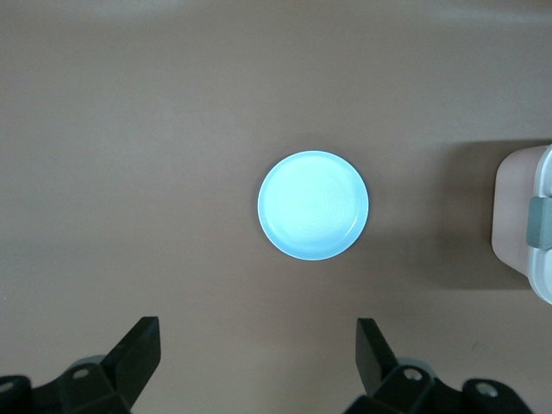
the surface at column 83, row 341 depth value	25.1 inches.
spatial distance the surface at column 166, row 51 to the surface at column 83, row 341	22.0 inches.
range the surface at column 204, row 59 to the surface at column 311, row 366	22.9 inches.
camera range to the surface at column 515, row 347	23.7 inches.
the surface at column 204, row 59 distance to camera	21.9 inches.
